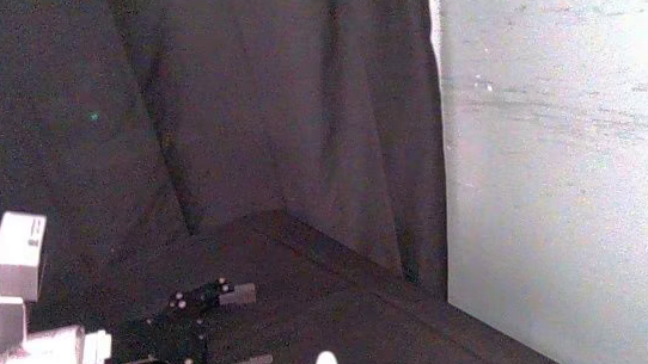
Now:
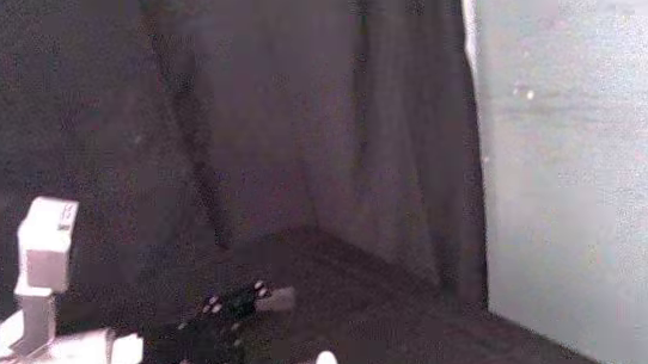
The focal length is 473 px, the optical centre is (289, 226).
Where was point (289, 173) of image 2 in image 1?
[258, 159]
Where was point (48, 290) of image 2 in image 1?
[20, 299]
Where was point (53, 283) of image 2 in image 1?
[24, 293]
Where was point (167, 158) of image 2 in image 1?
[137, 144]
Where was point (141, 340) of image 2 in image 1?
[110, 336]
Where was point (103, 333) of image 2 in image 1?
[73, 331]
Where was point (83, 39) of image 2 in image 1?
[47, 26]
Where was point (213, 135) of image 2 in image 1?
[182, 122]
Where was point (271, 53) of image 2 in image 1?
[240, 40]
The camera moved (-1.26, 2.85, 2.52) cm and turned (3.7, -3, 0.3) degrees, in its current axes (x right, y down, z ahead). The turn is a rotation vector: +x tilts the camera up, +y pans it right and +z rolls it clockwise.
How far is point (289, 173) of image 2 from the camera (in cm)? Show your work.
In image 1: (258, 159)
Lens distortion: small
Without the rotation = (258, 159) rotated by (-3.7, 3, -0.3) degrees = (283, 190)
Parallax in y = 190 − 173 = 17 px
Pixels from centre = 190 − 226 = -36 px
Depth = (focal length × move down − pixels from centre × move ahead) / parallax = (473 × 2.85 − (-36) × 2.52) / 17 = (1348.05 − (-90.72)) / 17 = 1438.77 / 17 = 84.6 cm
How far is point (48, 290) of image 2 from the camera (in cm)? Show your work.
In image 1: (20, 299)
Lens distortion: small
Without the rotation = (20, 299) rotated by (-3.7, 3, -0.3) degrees = (49, 329)
Parallax in y = 329 − 290 = 39 px
Pixels from centre = 329 − 226 = 103 px
Depth = (focal length × move down − pixels from centre × move ahead) / parallax = (473 × 2.85 − 103 × 2.52) / 39 = (1348.05 − 259.56) / 39 = 1088.49 / 39 = 27.9 cm
